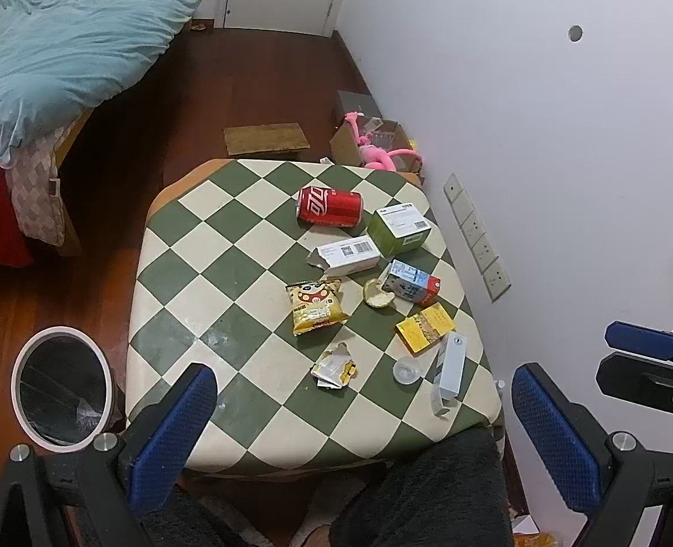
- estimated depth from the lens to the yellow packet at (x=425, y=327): 0.57 meters
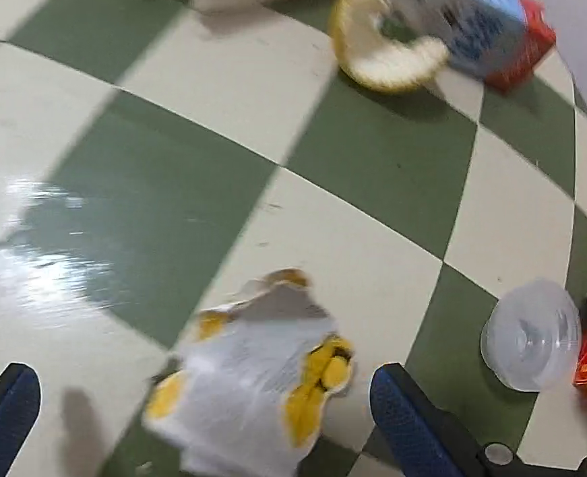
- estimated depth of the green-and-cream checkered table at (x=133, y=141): 0.16 meters
